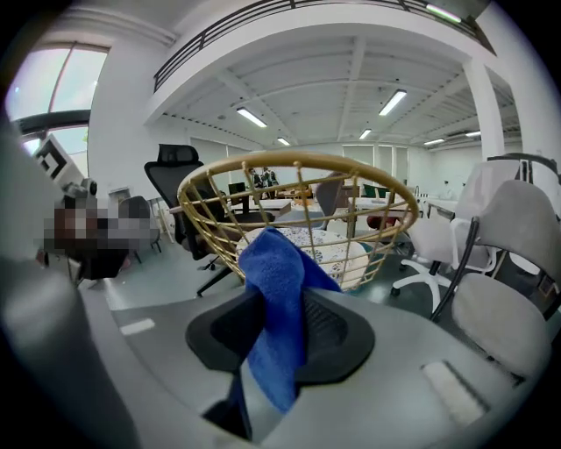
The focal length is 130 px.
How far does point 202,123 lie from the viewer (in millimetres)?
2859

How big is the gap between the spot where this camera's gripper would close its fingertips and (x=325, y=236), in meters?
0.47

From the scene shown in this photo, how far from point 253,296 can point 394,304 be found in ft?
3.19

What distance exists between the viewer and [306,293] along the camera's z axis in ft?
0.28

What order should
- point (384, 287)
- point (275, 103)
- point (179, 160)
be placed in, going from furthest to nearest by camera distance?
1. point (275, 103)
2. point (179, 160)
3. point (384, 287)

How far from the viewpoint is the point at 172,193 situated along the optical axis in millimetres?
711

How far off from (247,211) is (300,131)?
4.76m

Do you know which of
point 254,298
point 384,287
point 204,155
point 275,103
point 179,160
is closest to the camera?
point 254,298

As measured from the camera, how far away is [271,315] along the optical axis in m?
0.09

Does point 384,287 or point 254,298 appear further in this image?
point 384,287

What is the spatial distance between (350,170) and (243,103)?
3232mm

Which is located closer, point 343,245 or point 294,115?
point 343,245

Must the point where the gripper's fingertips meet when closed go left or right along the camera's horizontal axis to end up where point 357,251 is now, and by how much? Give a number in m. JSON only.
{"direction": "right", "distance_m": 0.240}

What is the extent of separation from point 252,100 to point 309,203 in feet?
9.26

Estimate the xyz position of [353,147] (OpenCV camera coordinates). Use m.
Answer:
(2.965, -3.053, 4.716)

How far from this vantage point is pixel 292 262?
9.7 cm

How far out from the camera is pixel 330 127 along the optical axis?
12.921 ft

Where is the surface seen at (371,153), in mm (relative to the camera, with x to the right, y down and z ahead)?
(3666, -2813, 4518)

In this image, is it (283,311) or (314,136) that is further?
(314,136)

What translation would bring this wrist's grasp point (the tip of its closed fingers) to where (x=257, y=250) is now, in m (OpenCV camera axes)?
(-0.013, -0.029, -0.002)

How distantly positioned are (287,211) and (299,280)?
4.569ft

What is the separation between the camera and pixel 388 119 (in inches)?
109.44

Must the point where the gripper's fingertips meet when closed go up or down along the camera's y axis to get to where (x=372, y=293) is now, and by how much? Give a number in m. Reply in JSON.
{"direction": "down", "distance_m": 0.422}

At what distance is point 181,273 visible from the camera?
3.626ft

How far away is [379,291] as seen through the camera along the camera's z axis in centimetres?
70.3

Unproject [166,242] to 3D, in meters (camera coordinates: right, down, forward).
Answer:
(-1.979, 0.367, 1.838)

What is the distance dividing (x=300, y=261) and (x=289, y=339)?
65mm
